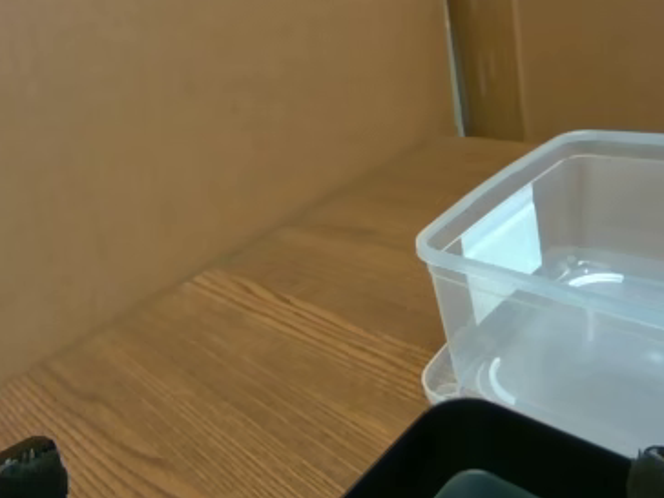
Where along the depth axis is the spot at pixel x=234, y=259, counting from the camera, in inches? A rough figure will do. 23
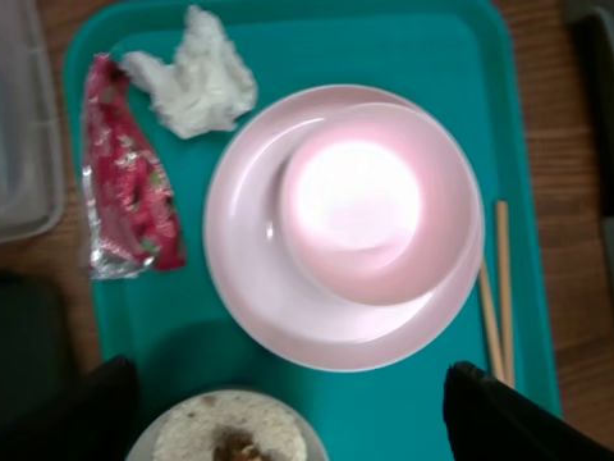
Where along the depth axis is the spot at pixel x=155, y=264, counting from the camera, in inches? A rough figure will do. 10
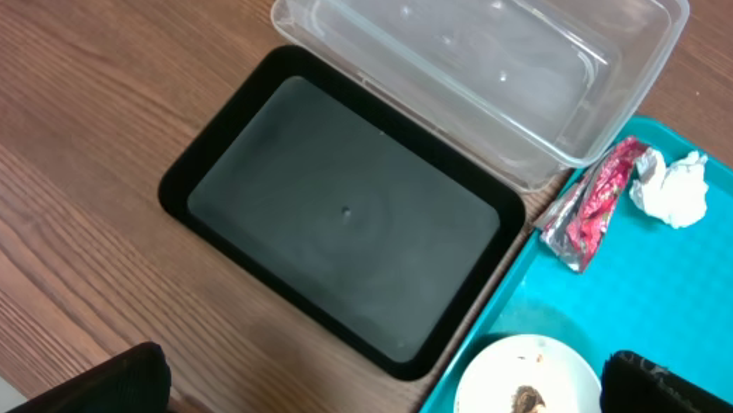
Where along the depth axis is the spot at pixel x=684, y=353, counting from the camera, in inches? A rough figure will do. 15
